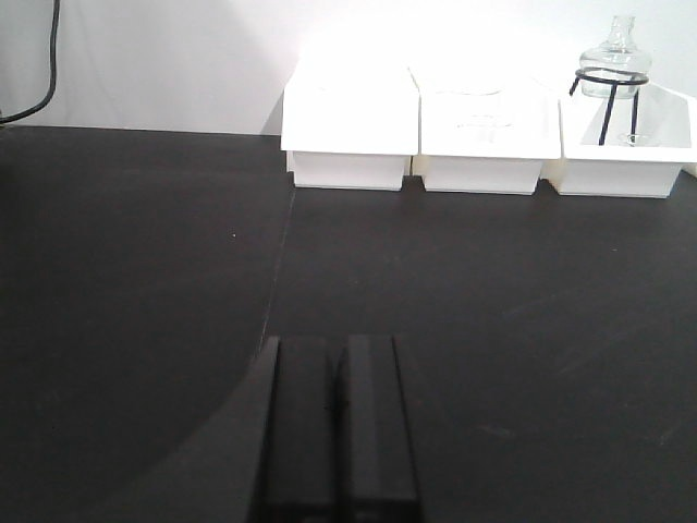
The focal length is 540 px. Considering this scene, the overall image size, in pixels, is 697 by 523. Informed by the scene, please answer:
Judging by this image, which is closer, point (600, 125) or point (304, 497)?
point (304, 497)

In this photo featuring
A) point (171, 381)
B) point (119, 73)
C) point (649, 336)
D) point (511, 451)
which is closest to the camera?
point (511, 451)

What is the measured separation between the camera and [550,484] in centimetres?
28.8

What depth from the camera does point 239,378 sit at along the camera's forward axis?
35.2 centimetres

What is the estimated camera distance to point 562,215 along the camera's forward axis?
1.949ft

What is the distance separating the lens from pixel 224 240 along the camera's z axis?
0.520 m

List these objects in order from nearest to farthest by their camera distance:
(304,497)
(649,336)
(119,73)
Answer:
1. (304,497)
2. (649,336)
3. (119,73)

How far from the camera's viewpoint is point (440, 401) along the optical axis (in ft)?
1.112

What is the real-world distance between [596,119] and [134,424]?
59.7cm

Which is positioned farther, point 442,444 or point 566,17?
point 566,17

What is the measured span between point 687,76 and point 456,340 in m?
0.648

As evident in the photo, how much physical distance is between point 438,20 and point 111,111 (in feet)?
1.633

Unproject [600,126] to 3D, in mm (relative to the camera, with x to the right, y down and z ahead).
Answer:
(316, -135, 646)

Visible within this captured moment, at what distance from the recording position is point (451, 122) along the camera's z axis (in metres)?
0.615

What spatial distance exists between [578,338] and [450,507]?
14.63 inches

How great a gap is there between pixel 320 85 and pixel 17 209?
1.165 feet

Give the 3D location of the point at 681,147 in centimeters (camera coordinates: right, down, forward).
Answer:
(40.0, -10.7, 62.8)

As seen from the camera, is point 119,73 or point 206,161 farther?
point 119,73

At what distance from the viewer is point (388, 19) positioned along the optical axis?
2.462 feet

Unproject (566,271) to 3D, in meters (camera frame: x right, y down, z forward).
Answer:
(0.208, 0.029, 0.486)

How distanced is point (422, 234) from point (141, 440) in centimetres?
33.0

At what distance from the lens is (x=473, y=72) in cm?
76.3

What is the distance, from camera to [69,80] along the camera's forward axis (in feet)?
2.613
